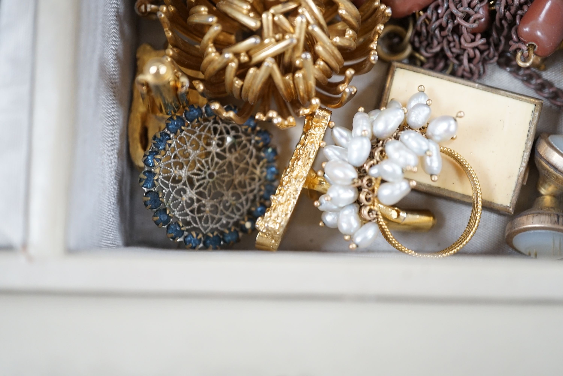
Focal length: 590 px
Operator: How broad is the cream enamel plaque, in centimetres?
Robot: 2.8 centimetres.
Operator: Determine the physical width of the blue rhinestone brooch. Answer in centimetres.
Robot: 2.9 centimetres.
Operator: Could you estimate how far the blue rhinestone brooch is from the camera, in centimetres?
Robot: 11.9 centimetres.
Operator: What is the distance between the camera and the cream enamel plaque, in centimetres?
Robot: 11.7 centimetres.
